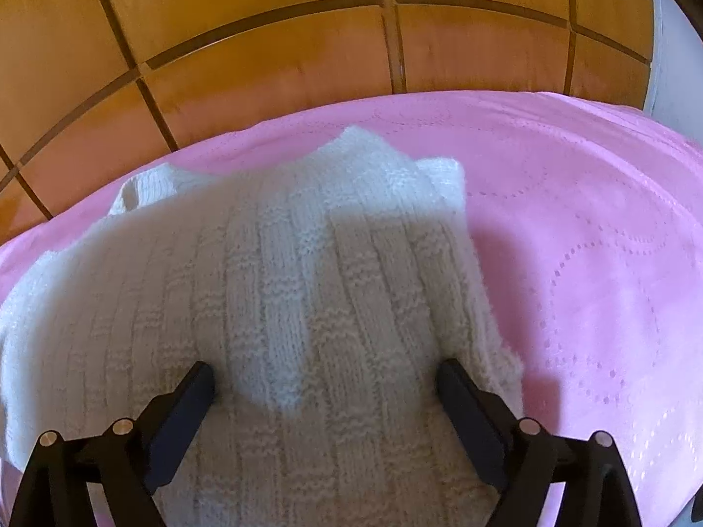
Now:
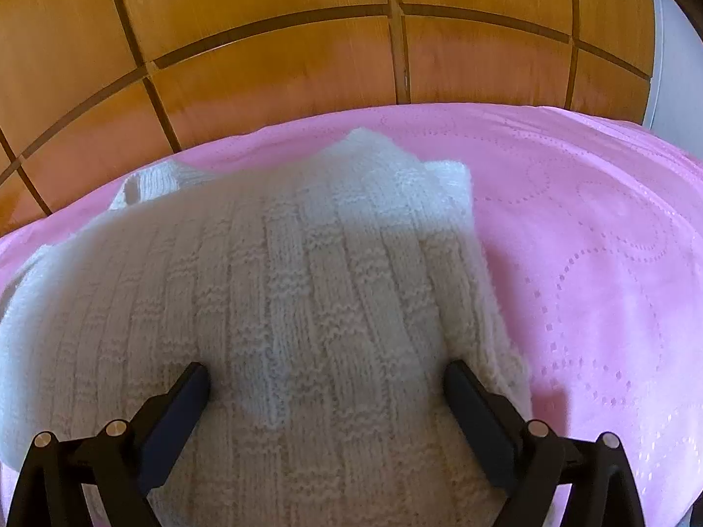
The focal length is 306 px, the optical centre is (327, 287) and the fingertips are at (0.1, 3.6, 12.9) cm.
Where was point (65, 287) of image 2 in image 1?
[71, 297]
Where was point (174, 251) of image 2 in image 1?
[172, 259]
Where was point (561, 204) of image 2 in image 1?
[557, 197]
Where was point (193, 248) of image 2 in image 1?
[190, 256]
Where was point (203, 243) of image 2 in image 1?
[200, 250]
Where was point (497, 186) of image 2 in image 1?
[492, 180]
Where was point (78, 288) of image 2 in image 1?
[83, 298]
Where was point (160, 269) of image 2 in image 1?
[160, 278]
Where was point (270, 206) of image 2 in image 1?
[264, 212]
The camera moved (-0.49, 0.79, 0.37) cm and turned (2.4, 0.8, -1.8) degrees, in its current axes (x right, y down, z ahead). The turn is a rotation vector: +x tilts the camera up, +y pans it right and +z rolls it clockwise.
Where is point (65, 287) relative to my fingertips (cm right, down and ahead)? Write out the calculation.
Match in image 1: (71, 297)
Lens distortion: noticeable, but triangulation still works here
With the camera's turn undone = (71, 297) rotated by (-2.4, -0.8, 1.8) degrees = (63, 302)
Shift in y = 302 − 287 = 15 px
Pixels from centre = 302 − 287 = 15 px
Depth = (focal length × move down − pixels from centre × move ahead) / shift = (306 × 0.79 − 15 × 0.37) / 15 = (241.74 − 5.55) / 15 = 236.19 / 15 = 15.7 cm
Right of the camera ≈ -18.6 cm
Down from the camera ≈ 0.0 cm
From the fingertips = (right, down, depth) − fingertips = (-18.6, 0.0, 15.7) − (0.1, 3.6, 12.9) = (-18.7, -3.6, 2.8) cm
Between the fingers? no
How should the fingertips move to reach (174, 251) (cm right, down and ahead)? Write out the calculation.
Match in image 1: (172, 259)
Lens distortion: noticeable, but triangulation still works here
With the camera's turn undone = (172, 259) rotated by (-2.4, -0.8, 1.8) degrees = (168, 267)
Shift in y = 267 − 251 = 16 px
Pixels from centre = 267 − 287 = -20 px
Depth = (focal length × move down − pixels from centre × move ahead) / shift = (306 × 0.79 − (-20) × 0.37) / 16 = (241.74 − (-7.4)) / 16 = 249.14 / 16 = 15.6 cm
Right of the camera ≈ -8.6 cm
Down from the camera ≈ -2.0 cm
From the fingertips = (right, down, depth) − fingertips = (-8.6, -2.0, 15.6) − (0.1, 3.6, 12.9) = (-8.7, -5.6, 2.7) cm
Between the fingers? no
